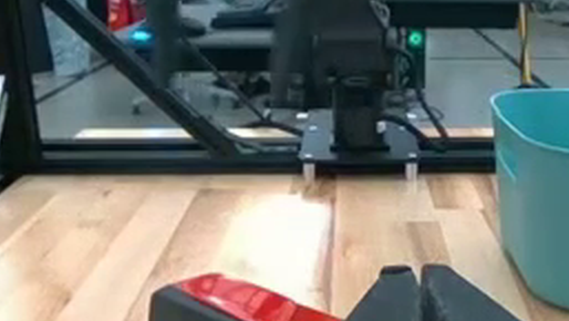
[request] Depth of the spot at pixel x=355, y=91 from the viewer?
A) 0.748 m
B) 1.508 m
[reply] A
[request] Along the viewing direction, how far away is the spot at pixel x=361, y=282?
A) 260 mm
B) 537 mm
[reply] B
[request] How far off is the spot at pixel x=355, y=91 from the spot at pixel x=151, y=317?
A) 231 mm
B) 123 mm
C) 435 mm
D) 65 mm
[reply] C
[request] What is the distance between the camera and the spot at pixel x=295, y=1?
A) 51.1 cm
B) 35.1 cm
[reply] B
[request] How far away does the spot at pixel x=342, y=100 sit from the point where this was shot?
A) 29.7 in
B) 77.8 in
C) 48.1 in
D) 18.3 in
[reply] A
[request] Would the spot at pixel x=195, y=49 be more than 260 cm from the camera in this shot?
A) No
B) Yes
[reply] A
